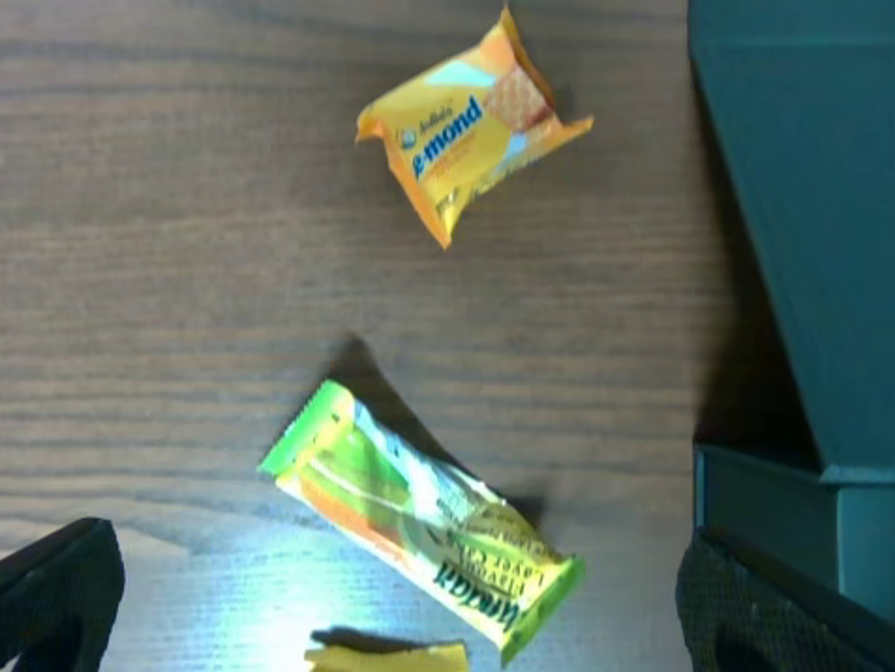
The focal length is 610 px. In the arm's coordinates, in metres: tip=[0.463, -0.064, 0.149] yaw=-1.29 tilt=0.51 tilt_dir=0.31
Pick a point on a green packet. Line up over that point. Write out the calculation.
Green packet: at (404, 504)
Going straight down, the gripper lands at: (399, 447)
Offset right in the image ≈ 0.001 m
Offset up in the image ≈ -0.020 m
Image right, in the arm's axes = (cos(yaw), sin(yaw)) = (cos(-1.29), sin(-1.29)) = (0.277, -0.961)
Image up, in the arm's axes = (-sin(yaw), cos(yaw)) = (0.961, 0.277)
Move = offset right × image right + offset up × image up = 0.001 × (0.277, -0.961) + (-0.020) × (0.961, 0.277) = (-0.019, -0.007) m
Target = tip + move = (0.463, -0.064) + (-0.019, -0.007) = (0.444, -0.071) m
Distance to move = √((-0.019)² + (-0.007)²) = 0.02025 m
Lined up before moving (within 0.02 m)? 0.02025 ≥ 0.02, so no
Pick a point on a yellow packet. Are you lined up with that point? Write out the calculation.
Yellow packet: at (468, 124)
Going straight down, the gripper lands at: (399, 447)
Offset right in the image ≈ 0.024 m
Offset up in the image ≈ 0.121 m
Image right, in the arm's axes = (cos(yaw), sin(yaw)) = (cos(-1.29), sin(-1.29)) = (0.277, -0.961)
Image up, in the arm's axes = (-sin(yaw), cos(yaw)) = (0.961, 0.277)
Move = offset right × image right + offset up × image up = 0.024 × (0.277, -0.961) + 0.121 × (0.961, 0.277) = (0.123, 0.010) m
Target = tip + move = (0.463, -0.064) + (0.123, 0.010) = (0.586, -0.054) m
Distance to move = √(0.123² + 0.010²) = 0.123 m
Lined up (within 0.02 m)? 0.123 ≥ 0.02, so no
